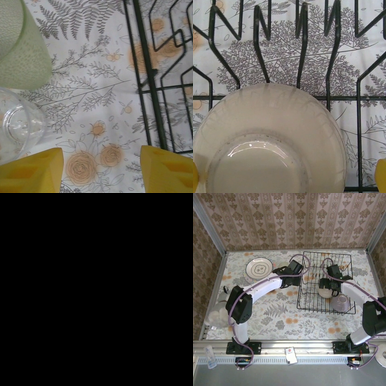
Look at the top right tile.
**Question:** relative position of the cream bowl near column 269, row 152 wrt fingertips in gripper coords
I need it in cm.
**Answer:** 0.9cm left / 1.1cm up / 0.1cm forward

